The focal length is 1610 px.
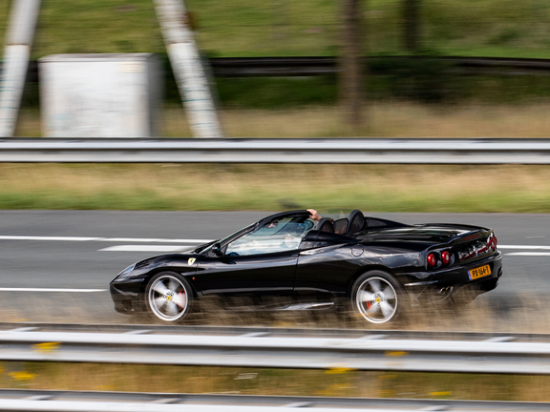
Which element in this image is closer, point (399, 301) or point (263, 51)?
point (399, 301)

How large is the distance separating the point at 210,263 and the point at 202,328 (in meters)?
4.52

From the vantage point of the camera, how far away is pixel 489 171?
28116mm

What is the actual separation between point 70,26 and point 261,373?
63587 mm

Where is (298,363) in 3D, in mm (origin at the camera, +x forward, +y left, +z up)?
(9571, -139, -940)

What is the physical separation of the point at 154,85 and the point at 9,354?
2412 centimetres

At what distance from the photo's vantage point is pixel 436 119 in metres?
44.3

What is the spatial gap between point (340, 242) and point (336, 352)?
15.3 ft

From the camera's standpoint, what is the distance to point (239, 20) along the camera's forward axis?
249 feet

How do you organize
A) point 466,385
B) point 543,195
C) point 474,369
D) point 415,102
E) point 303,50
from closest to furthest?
point 474,369 → point 466,385 → point 543,195 → point 415,102 → point 303,50

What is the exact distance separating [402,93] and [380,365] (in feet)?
140

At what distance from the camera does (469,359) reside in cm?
929

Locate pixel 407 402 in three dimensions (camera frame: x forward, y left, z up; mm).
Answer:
(8723, -717, -1068)

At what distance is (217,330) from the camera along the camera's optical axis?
10334 millimetres

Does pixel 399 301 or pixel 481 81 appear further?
pixel 481 81

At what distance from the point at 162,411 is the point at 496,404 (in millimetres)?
1813

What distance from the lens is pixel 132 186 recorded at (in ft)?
93.3

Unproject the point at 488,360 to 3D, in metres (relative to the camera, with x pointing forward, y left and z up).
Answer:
(9.23, -1.22, -0.89)

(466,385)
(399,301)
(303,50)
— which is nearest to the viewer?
(466,385)

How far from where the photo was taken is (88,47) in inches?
2658

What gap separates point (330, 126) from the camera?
4017 centimetres

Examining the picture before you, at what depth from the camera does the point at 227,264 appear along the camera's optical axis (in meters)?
14.8

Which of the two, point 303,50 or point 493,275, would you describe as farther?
point 303,50
